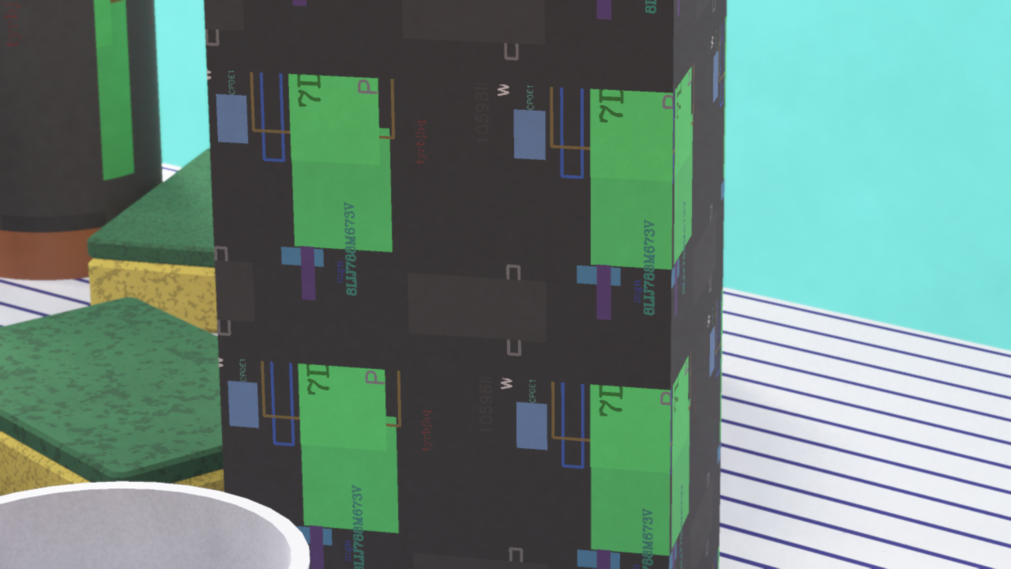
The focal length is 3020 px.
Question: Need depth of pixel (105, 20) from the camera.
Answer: 88.3 cm

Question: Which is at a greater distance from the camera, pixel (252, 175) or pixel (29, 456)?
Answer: pixel (29, 456)

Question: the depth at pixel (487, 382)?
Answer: 61.8 cm

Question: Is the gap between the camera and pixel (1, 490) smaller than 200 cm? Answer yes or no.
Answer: yes

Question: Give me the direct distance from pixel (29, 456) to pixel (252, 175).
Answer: 13.8 cm

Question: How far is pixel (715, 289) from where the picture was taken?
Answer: 66.0 cm

